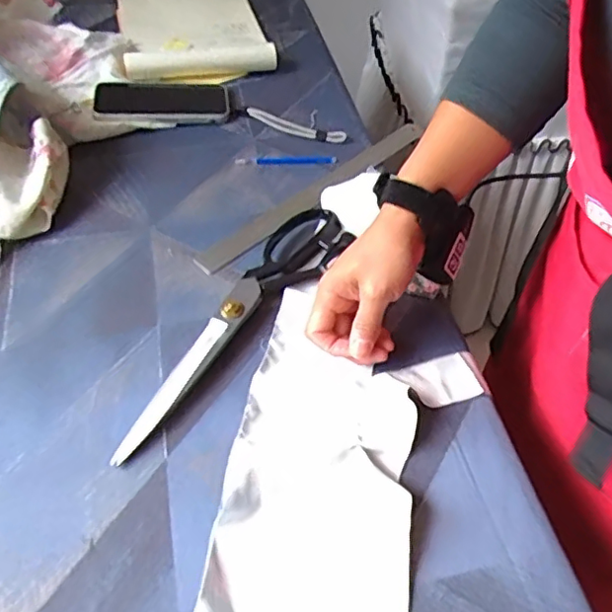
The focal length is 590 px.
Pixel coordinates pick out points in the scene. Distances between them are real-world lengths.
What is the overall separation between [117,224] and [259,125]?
0.715 ft

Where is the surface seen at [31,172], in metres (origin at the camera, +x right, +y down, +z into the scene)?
(-0.263, -0.130, 0.594)

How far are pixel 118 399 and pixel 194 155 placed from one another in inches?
12.09

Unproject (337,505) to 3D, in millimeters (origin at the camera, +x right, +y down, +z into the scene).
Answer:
(23, 139, 413)

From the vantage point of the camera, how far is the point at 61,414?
1.545 feet

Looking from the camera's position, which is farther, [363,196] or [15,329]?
[363,196]

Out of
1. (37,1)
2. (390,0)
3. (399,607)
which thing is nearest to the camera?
(399,607)

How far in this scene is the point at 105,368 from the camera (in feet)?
1.627

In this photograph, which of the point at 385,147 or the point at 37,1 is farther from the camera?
the point at 37,1

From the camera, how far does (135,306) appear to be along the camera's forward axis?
0.538m

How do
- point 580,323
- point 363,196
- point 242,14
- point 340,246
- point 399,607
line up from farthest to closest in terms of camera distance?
point 242,14, point 363,196, point 340,246, point 580,323, point 399,607

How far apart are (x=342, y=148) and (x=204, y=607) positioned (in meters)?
0.490

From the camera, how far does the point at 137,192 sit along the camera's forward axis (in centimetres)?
63.3

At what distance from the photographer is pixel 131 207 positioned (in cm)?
61.6

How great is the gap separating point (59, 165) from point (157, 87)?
196 mm

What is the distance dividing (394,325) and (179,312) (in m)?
0.189

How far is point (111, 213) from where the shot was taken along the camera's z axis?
0.608 meters

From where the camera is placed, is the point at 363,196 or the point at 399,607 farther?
the point at 363,196

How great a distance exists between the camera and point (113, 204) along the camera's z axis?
24.31 inches

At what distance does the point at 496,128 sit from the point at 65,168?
1.422 ft

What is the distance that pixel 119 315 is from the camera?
1.742ft

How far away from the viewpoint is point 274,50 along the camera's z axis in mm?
770

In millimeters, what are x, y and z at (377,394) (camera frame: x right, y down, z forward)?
(57, 70, 462)
